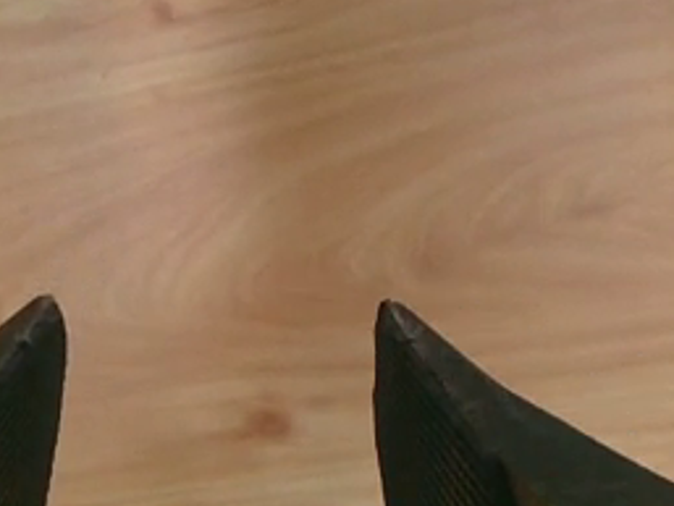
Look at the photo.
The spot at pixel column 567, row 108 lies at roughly 323 millimeters from the camera.
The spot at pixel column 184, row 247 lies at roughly 330 millimeters from the camera.
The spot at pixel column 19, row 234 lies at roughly 326 millimeters from the camera.
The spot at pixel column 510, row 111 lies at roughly 322 millimeters from the camera.
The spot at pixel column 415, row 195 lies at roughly 329 millimeters from the camera.
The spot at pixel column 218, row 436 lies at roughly 350 millimeters from the camera.
